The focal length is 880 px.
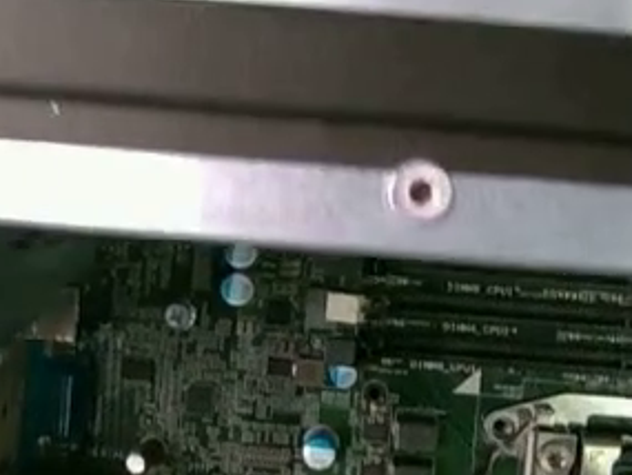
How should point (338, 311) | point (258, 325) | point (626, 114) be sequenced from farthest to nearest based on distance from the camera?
point (258, 325)
point (338, 311)
point (626, 114)

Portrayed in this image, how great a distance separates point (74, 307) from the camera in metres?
0.199

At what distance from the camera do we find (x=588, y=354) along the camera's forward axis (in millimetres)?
216

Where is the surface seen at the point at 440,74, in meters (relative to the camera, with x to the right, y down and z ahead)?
(0.010, -0.013, 0.067)

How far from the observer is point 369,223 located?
0.069 m

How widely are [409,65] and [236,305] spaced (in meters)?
0.161

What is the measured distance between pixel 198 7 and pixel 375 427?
16.9cm

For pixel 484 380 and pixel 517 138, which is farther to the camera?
pixel 484 380

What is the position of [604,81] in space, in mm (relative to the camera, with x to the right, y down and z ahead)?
(22, -12, 66)

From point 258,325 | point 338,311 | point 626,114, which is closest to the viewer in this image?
point 626,114

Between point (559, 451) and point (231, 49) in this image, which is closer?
point (231, 49)

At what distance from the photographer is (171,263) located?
224 millimetres

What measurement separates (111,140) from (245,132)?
1.0cm

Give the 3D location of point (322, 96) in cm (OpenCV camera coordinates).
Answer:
(0.1, -1.1, 6.8)

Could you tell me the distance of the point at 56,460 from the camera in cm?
22.3

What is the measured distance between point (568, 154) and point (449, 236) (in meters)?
0.011

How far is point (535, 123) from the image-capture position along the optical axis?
2.61 inches

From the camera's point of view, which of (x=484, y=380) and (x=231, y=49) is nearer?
(x=231, y=49)

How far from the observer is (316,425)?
224mm

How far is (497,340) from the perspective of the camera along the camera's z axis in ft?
0.715

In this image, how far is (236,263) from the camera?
0.702 ft
